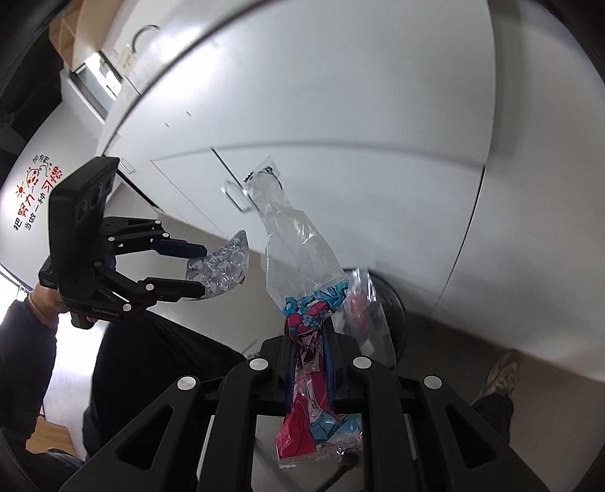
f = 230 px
Question: The point at [310, 318] vs the point at [284, 395], which is nearer the lens? Reply in plain English.
Answer: Of the point at [310, 318] and the point at [284, 395], nearest the camera position is the point at [284, 395].

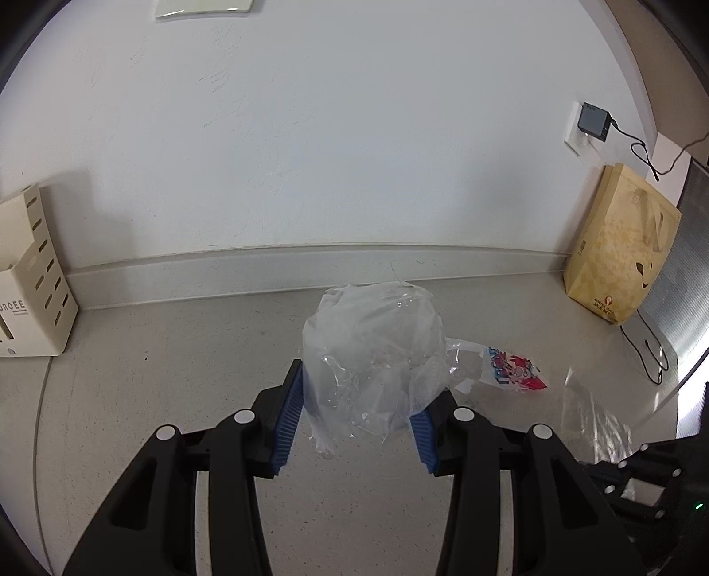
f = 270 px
Question: The point at [448, 463] vs the point at [528, 155], which is nearer the lens? Reply in plain English.
Answer: Of the point at [448, 463] and the point at [528, 155], nearest the camera position is the point at [448, 463].

